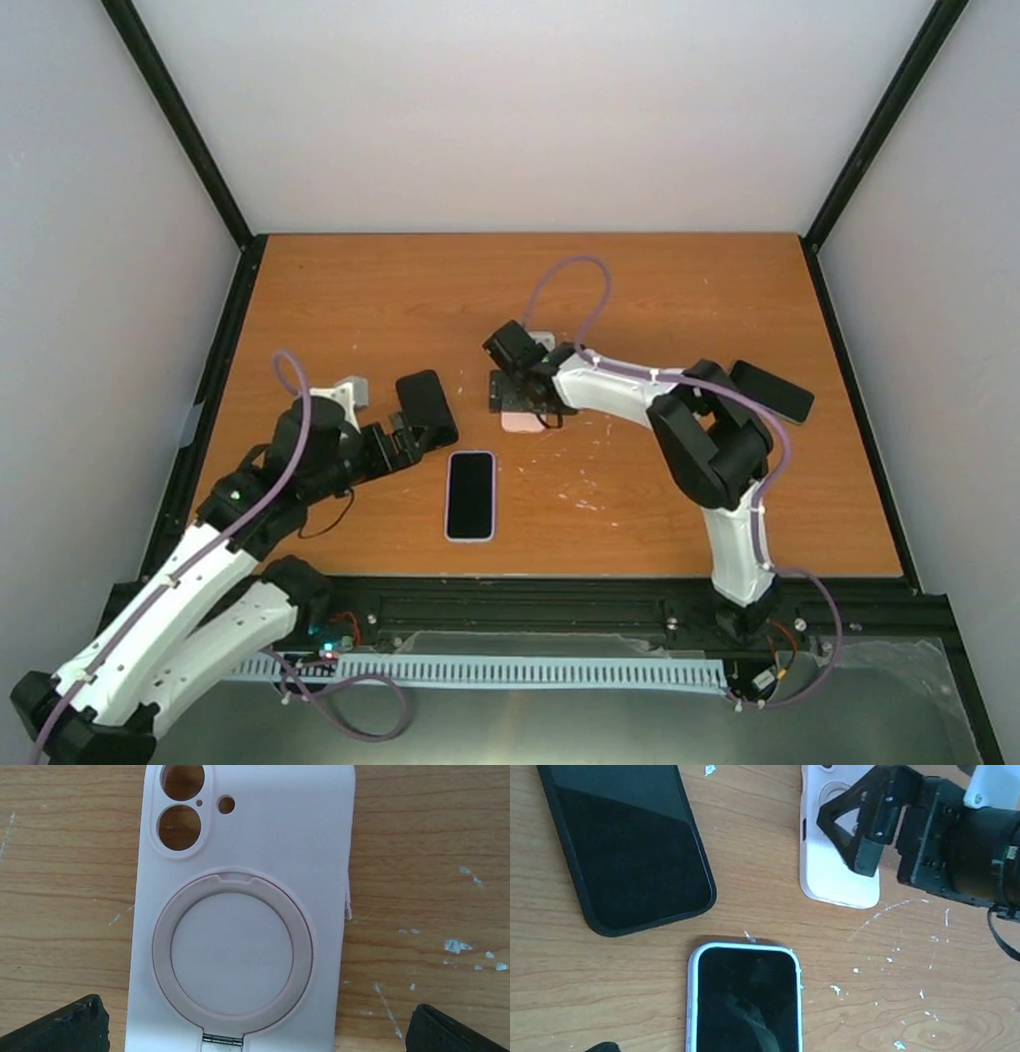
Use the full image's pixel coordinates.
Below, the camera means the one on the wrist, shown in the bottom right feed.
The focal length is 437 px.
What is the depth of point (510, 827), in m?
0.220
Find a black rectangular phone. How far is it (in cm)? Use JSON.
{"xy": [613, 797], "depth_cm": 24.4}
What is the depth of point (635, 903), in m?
0.241
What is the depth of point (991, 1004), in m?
0.458
